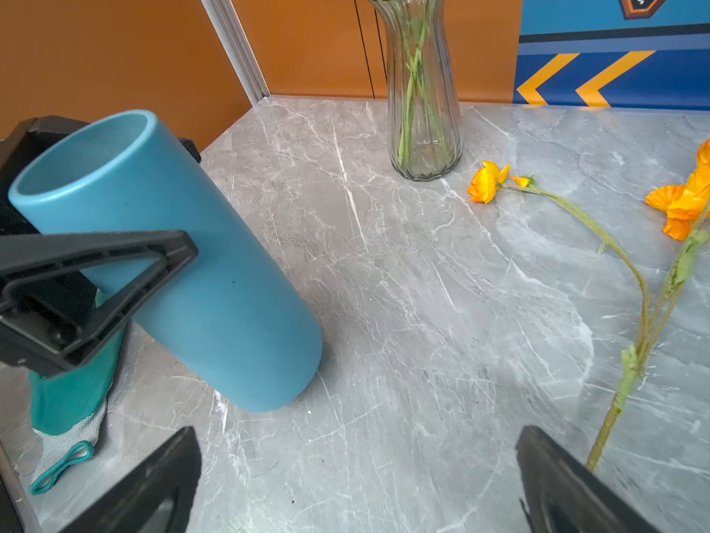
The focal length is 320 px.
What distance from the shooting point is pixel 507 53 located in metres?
0.49

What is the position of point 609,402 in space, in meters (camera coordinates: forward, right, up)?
(0.245, 0.193, -0.097)

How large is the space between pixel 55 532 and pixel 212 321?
289mm

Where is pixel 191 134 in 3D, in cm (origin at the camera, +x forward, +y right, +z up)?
(73.9, -37.7, 28.6)

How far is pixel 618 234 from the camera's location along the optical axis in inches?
12.74

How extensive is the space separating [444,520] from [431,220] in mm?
282

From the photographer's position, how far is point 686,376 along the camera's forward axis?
241 mm

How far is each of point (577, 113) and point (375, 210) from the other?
1.034 feet

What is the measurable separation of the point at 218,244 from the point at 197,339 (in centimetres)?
6.0

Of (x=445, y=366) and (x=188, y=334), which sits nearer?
(x=188, y=334)

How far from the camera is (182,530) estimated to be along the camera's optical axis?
0.288ft

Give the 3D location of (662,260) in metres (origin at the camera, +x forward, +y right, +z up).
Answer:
(0.296, 0.286, 0.006)

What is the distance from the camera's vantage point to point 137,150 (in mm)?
149

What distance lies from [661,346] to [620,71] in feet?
1.24

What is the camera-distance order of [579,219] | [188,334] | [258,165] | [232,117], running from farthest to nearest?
[232,117] → [258,165] → [579,219] → [188,334]

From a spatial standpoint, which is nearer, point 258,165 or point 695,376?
point 695,376

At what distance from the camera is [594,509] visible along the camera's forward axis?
0.214ft

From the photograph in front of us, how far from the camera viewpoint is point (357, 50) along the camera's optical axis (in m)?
0.62

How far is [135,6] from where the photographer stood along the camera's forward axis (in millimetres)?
592

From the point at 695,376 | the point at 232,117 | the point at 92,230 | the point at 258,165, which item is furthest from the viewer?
the point at 232,117

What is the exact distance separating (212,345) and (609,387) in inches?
11.62

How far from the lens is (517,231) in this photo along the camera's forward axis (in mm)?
358

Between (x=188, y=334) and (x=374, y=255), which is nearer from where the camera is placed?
(x=188, y=334)
